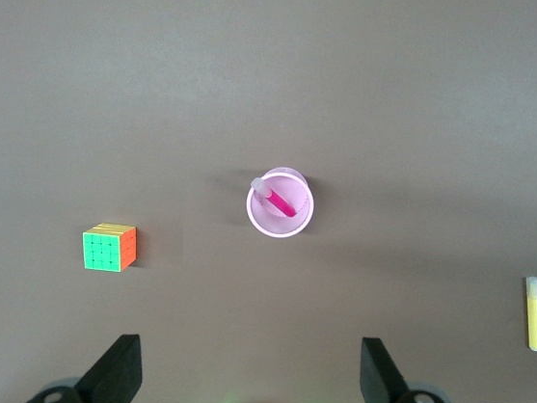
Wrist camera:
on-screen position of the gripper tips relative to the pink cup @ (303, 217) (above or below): below
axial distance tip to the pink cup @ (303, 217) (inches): 14.5
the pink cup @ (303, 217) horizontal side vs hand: right
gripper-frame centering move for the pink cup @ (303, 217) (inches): right: 2.0 and up: 1.3
